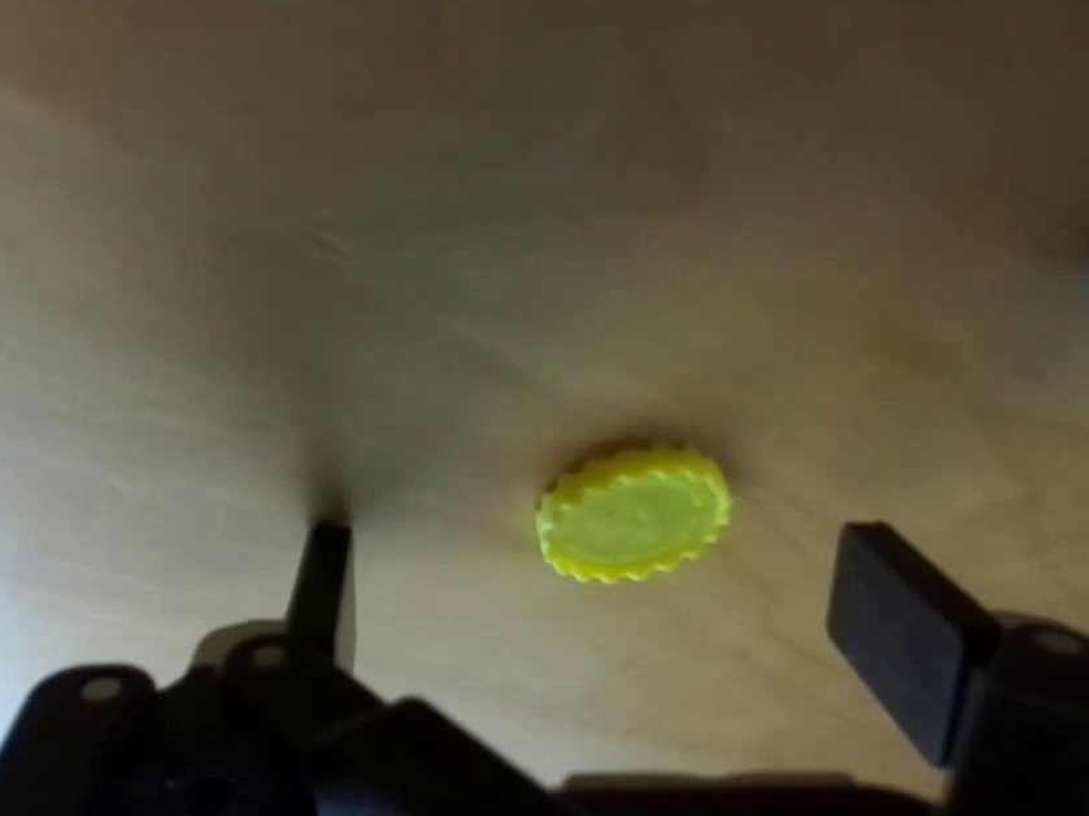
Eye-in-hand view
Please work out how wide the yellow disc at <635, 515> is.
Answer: It's about 3.1 centimeters across.
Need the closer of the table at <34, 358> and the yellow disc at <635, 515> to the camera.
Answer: The table is closer.
